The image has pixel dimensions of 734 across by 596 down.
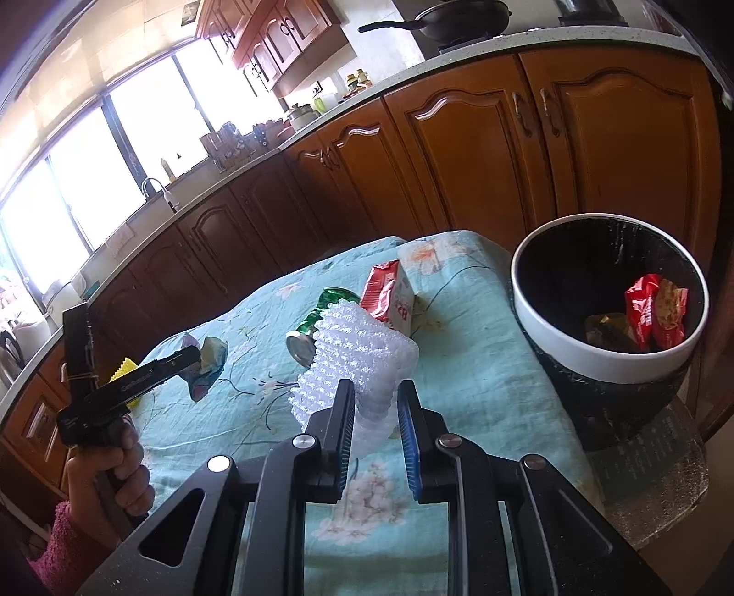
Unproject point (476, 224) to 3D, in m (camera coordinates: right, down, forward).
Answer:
(0.317, -0.277, 0.795)

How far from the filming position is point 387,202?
3.387 ft

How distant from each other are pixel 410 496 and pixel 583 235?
0.30m

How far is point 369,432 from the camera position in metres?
0.14

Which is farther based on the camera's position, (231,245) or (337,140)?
(231,245)

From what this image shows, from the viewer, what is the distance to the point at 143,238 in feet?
4.40

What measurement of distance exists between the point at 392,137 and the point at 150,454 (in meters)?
0.98

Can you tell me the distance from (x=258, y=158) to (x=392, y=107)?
0.92 metres

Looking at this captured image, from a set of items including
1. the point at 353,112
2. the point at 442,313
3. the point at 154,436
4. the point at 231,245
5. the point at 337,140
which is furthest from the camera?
the point at 231,245

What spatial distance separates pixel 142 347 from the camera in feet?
3.84

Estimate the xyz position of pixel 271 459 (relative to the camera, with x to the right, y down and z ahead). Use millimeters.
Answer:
(-28, 40, 68)

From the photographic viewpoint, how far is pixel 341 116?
0.83 metres

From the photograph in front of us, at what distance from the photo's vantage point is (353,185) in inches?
43.41

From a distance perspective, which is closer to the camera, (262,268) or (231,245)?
(231,245)

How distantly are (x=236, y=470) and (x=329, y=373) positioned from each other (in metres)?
0.08

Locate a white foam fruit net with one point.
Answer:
[358,347]

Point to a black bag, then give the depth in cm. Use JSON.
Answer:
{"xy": [604, 409], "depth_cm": 14.7}

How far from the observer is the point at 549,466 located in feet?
0.21

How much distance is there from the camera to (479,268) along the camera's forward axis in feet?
0.93
